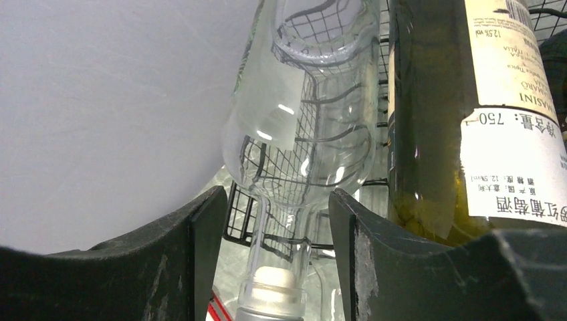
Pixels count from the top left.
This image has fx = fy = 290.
[request] How much distance separates the camera from the dark bottle seen at (x=428, y=134)?
[reply] Its depth is about 5.1 in.
[request] left or right for the dark bottle seen at (x=428, y=134)
[reply] I'd say right.
